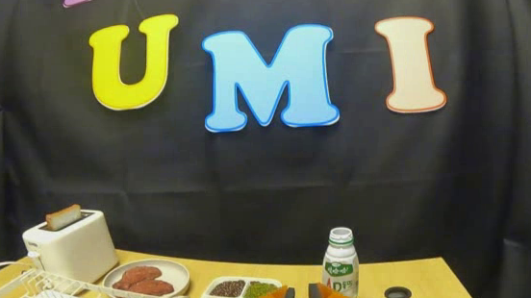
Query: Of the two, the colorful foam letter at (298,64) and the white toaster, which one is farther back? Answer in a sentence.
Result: Of the colorful foam letter at (298,64) and the white toaster, the more remote from the camera is the colorful foam letter.
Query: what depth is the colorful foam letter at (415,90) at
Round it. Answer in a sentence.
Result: In camera coordinates, the colorful foam letter at (415,90) has a depth of 0.76 meters.
